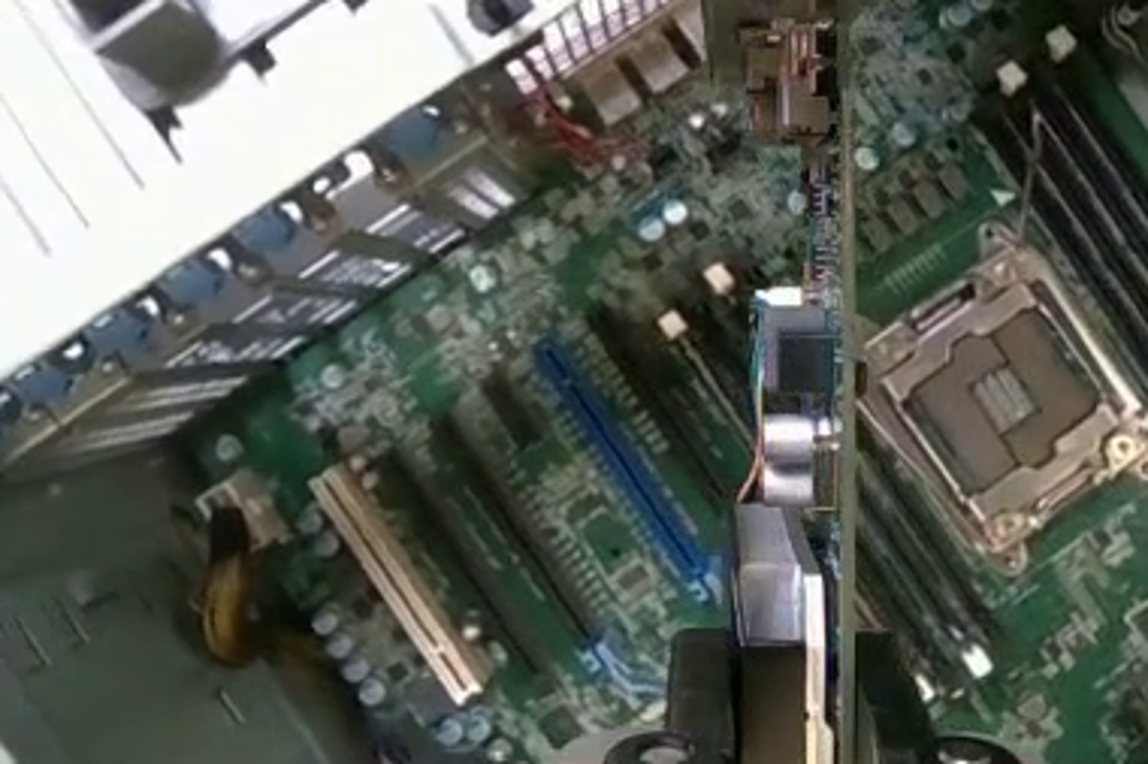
[request] If the robot kept only the right half of the image, would the CPU socket still be visible?
[reply] yes
[request] If we cropped this photo down to only its right half, would the CPU socket still be in it?
[reply] yes
